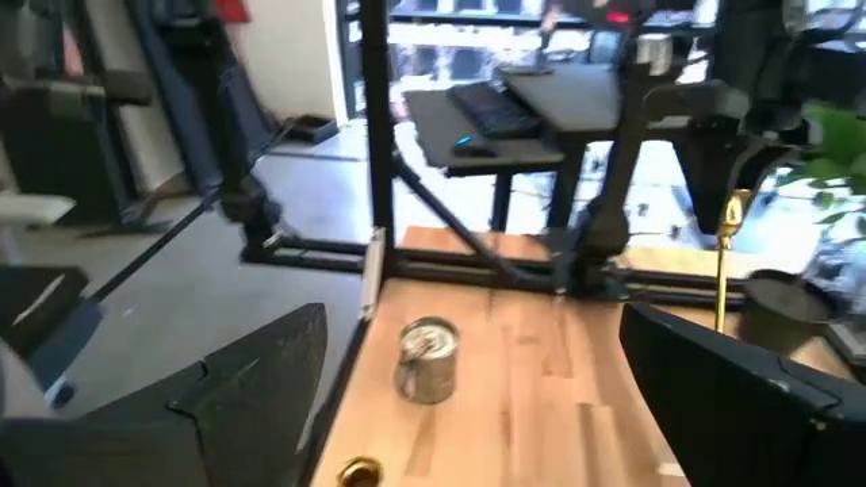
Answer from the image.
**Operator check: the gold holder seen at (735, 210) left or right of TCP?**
right

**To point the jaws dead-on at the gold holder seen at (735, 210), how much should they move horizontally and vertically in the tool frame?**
8.4 inches right, then 1.4 inches down

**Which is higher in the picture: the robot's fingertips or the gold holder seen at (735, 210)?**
the gold holder seen at (735, 210)

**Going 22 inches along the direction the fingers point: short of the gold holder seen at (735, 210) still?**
no

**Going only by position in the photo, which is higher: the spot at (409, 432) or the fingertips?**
the fingertips

